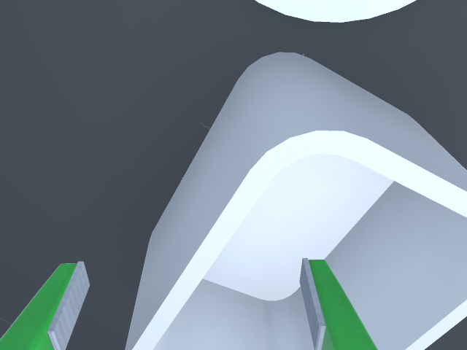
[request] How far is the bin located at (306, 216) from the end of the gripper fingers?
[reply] around 59 mm
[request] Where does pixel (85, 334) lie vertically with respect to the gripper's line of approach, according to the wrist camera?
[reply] 85 mm down
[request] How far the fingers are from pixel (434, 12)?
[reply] around 110 mm
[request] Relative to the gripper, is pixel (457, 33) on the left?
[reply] no
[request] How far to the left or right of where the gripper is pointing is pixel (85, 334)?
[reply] 63 mm to the left
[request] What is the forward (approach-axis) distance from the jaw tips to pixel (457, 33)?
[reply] around 42 mm
